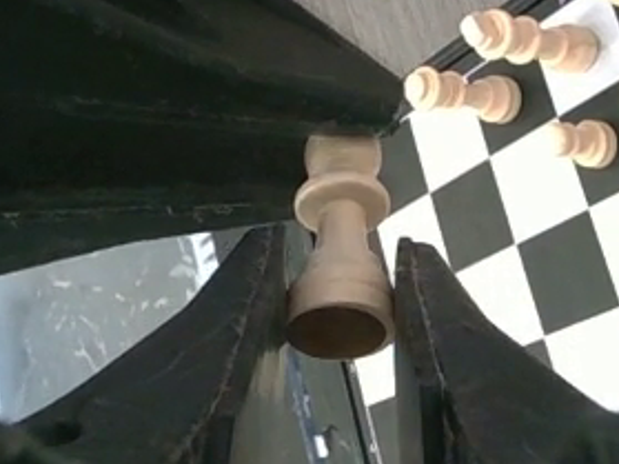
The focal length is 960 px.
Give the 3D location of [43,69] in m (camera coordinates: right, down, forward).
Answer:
(-0.031, -0.019, 0.114)

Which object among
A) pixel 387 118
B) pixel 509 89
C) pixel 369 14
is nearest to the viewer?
pixel 387 118

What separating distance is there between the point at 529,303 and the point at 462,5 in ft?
0.444

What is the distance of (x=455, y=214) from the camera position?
1.250ft

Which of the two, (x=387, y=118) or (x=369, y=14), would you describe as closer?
(x=387, y=118)

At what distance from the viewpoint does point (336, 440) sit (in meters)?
0.475

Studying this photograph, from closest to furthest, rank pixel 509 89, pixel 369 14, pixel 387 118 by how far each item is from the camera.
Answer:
pixel 387 118, pixel 509 89, pixel 369 14

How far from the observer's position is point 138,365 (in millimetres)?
94

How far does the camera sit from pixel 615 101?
0.320 metres

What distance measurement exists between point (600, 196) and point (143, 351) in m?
0.256

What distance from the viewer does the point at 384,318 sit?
0.426 feet

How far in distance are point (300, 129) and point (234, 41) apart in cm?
1.7

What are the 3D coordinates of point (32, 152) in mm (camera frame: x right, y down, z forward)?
(-37, -11, 130)

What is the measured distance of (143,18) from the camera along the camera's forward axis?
0.425 feet

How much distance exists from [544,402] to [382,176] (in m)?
0.336

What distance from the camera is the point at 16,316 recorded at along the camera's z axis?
792mm

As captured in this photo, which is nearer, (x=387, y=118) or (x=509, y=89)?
(x=387, y=118)

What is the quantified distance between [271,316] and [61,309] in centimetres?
62.9

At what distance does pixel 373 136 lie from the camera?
154mm

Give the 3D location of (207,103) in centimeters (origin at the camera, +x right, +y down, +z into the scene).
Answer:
(-1.4, -1.8, 13.1)

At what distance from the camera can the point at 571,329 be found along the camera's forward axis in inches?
13.26

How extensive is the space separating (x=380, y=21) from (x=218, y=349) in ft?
1.207
